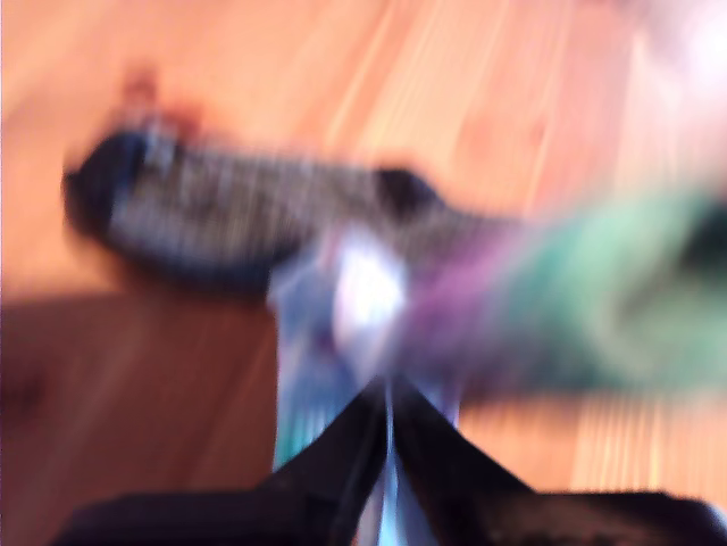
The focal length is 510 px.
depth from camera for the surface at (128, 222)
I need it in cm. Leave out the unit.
20.5

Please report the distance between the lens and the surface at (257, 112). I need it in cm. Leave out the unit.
24.9

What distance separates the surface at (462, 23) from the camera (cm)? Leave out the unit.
31.5

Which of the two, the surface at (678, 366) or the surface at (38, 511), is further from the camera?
surface at (678, 366)

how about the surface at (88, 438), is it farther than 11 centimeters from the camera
Yes

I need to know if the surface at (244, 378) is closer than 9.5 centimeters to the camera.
No

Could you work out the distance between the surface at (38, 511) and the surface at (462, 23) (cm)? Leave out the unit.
32.0

